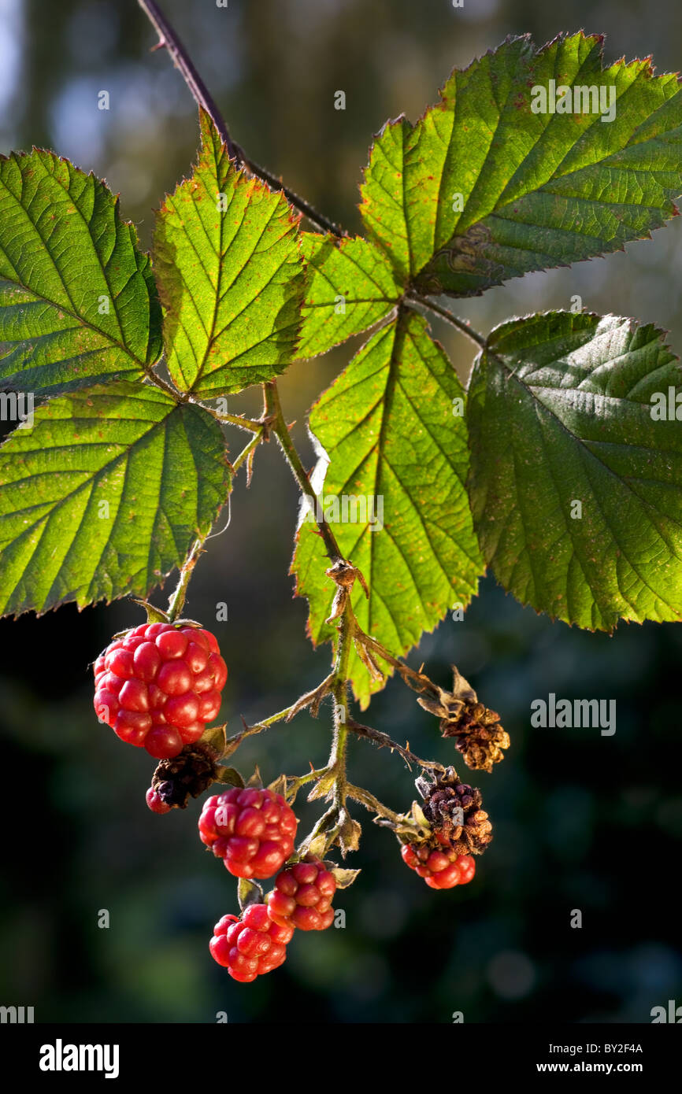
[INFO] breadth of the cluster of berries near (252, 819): 53 millimeters
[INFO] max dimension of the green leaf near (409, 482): 62 millimeters
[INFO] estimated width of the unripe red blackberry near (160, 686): 16 millimeters
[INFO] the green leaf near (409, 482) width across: 25 millimeters
